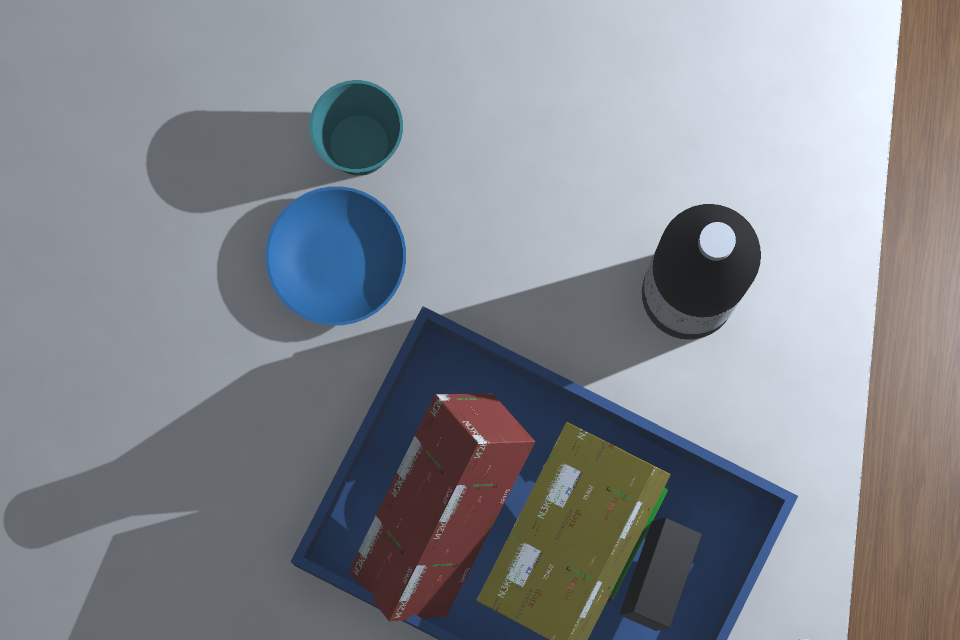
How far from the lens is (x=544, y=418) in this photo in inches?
109.89

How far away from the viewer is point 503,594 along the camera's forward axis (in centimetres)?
265.6

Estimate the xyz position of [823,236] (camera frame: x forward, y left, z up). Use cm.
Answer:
(281.9, -32.1, 7.8)

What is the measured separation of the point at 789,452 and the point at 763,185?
252 millimetres

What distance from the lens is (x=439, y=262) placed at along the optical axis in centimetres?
281.3

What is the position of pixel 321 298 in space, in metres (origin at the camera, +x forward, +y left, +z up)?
(2.801, 0.147, 0.020)

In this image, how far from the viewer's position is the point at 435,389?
2794 millimetres

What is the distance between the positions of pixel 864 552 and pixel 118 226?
1045 mm

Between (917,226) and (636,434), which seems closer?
(636,434)

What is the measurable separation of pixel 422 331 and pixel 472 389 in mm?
80

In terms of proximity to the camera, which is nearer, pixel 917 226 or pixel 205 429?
pixel 205 429

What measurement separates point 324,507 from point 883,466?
0.943 metres

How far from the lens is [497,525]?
2.778 m

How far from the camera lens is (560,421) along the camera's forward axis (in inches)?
109.88

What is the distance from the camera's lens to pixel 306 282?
280.5cm

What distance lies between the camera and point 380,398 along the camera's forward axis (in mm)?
2720

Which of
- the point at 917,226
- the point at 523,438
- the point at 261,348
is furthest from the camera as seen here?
the point at 917,226
